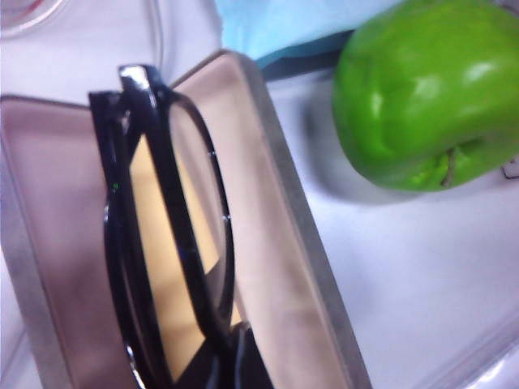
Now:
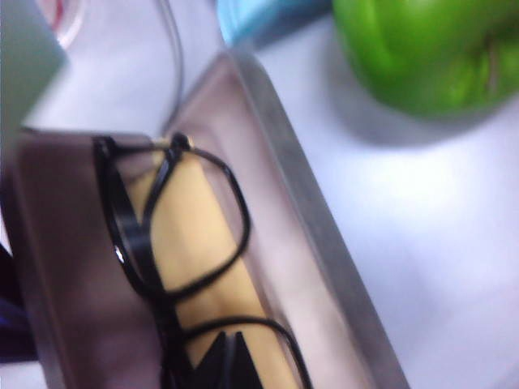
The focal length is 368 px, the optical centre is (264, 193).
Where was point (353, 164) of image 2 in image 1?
[314, 207]
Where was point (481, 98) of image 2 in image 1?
[430, 186]
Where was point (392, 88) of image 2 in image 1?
[373, 165]
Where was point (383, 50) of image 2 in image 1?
[377, 138]
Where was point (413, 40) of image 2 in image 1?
[404, 139]
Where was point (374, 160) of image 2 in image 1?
[331, 207]
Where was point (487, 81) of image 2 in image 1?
[439, 176]
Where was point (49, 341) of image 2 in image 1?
moved
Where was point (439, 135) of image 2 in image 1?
[384, 199]
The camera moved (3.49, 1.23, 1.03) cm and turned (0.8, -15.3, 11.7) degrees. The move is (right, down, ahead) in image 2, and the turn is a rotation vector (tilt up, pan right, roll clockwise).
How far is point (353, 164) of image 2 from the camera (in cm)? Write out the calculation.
In image 1: (314, 207)
Lens distortion: small
With the camera's turn undone = (314, 207) rotated by (-0.8, 15.3, -11.7) degrees = (422, 192)
Parallax in x = 422 − 353 = 69 px
Pixels from centre = 422 − 264 = 158 px
Depth = (focal length × move right − pixels from centre × move ahead) ÷ parallax = (368 × 3.49 − 158 × 1.03) ÷ 69 = (1284.32 − 162.74) ÷ 69 = 1121.58 ÷ 69 = 16.3 cm
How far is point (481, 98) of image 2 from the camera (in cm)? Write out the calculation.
In image 1: (430, 186)
Lens distortion: small
With the camera's turn undone = (430, 186) rotated by (-0.8, 15.3, -11.7) degrees = (562, 140)
Parallax in x = 562 − 481 = 81 px
Pixels from centre = 562 − 264 = 298 px
Depth = (focal length × move right − pixels from centre × move ahead) ÷ parallax = (368 × 3.49 − 298 × 1.03) ÷ 81 = (1284.32 − 306.94) ÷ 81 = 977.38 ÷ 81 = 12.1 cm
